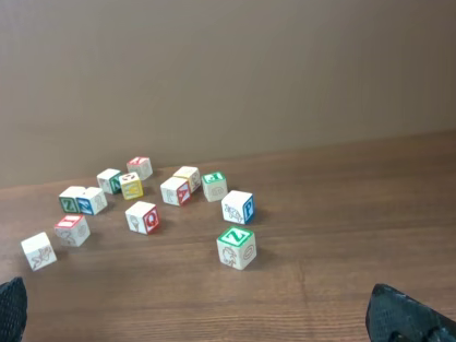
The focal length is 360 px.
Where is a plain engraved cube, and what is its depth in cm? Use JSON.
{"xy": [236, 240], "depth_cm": 37.2}
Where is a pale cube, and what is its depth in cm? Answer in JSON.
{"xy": [141, 214], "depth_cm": 45.6}
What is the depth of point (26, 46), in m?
0.570
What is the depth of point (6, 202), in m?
0.625
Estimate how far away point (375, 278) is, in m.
0.334
